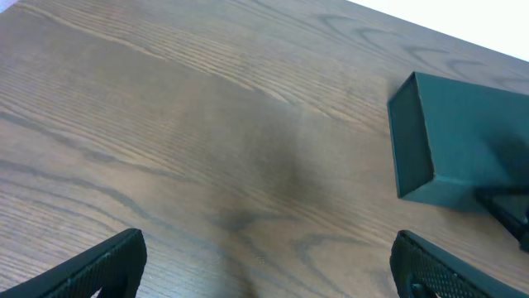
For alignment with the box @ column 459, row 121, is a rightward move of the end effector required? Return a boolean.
True
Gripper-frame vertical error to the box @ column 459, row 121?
Down 0.055 m
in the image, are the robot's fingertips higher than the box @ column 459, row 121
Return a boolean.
False
